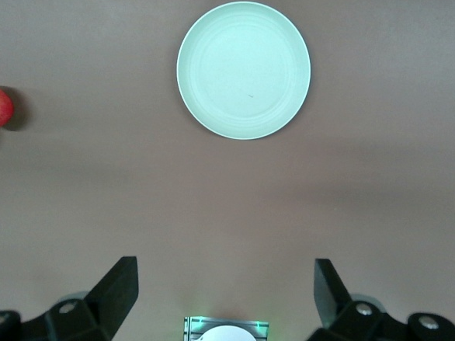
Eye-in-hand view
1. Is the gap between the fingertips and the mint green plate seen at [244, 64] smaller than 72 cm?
Yes
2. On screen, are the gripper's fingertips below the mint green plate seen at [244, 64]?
Yes
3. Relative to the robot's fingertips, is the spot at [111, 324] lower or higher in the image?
Lower
